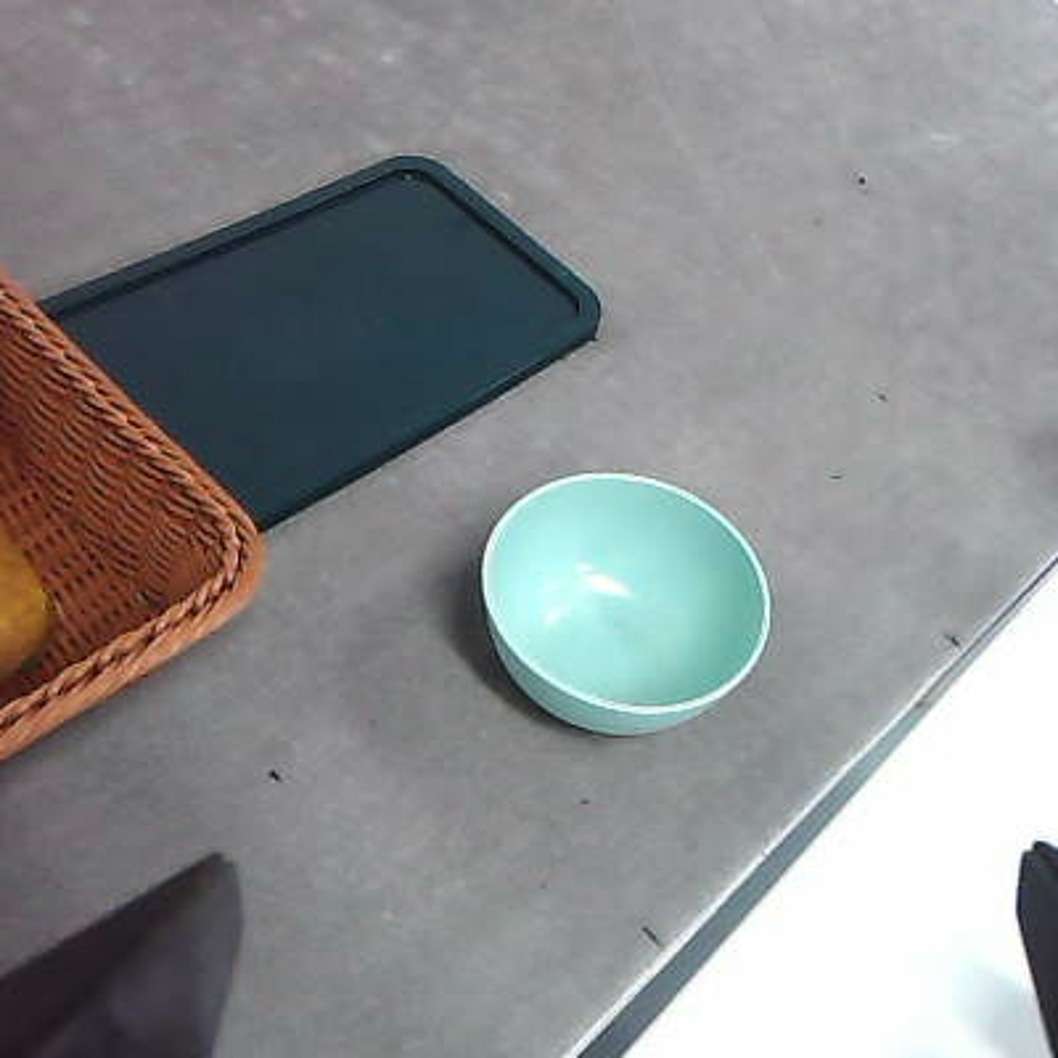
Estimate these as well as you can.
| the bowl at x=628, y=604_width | 12.4 centimetres |
